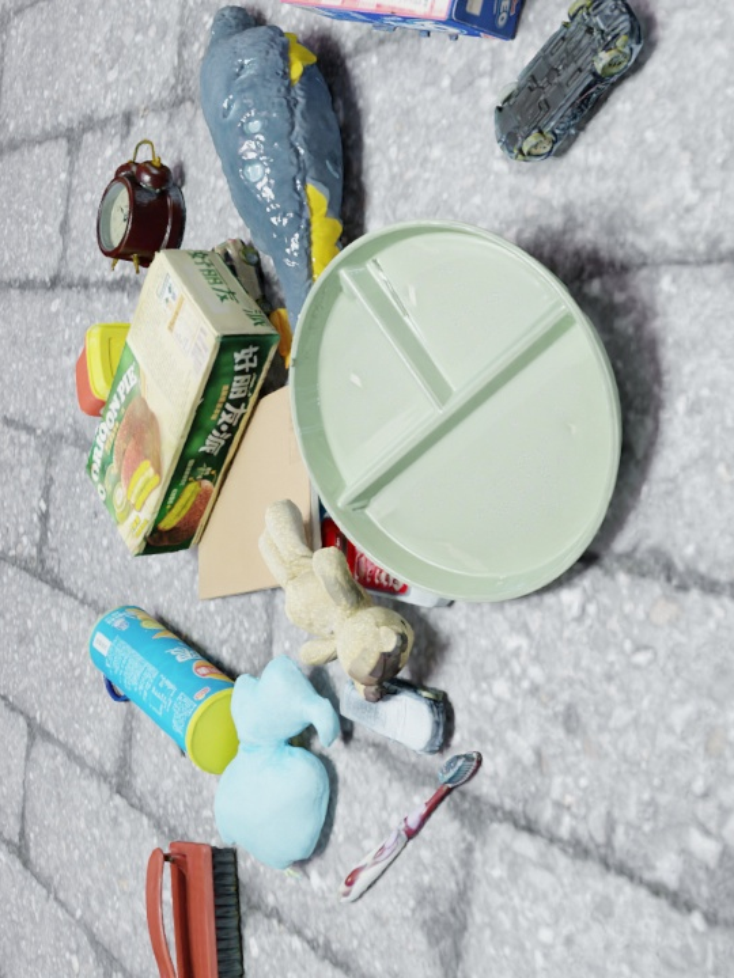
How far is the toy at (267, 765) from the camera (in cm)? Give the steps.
Edges: (294, 661), (260, 863)
Actual span ≈ 15.2 cm
Span in pixels = √((294 - 260)² + (863 - 661)²) = 205 px
Focal length ≈ 1250 px
Distance = focal length × actual span / span in pixels = 1250 × 15.2 / 205 = 92.7 cm
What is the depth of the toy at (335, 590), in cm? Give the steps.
Edges: (264, 514), (405, 664)
Actual span ≈ 13.8 cm
Span in pixels = √((405 - 264)² + (664 - 514)²) = 206 px
Distance = focal length × actual span / span in pixels = 1250 × 13.8 / 206 = 83.7 cm
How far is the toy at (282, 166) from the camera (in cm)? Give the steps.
Edges: (227, 6), (317, 277)
Actual span ≈ 21.4 cm
Span in pixels = √((317 - 227)² + (277 - 6)²) = 286 px
Distance = focal length × actual span / span in pixels = 1250 × 21.4 / 286 = 93.5 cm
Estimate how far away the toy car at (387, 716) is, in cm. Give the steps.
Edges: (335, 690), (449, 728)
Actual span ≈ 7.9 cm
Span in pixels = √((449 - 335)² + (728 - 690)²) = 120 px
Distance = focal length × actual span / span in pixels = 1250 × 7.9 / 120 = 82.3 cm
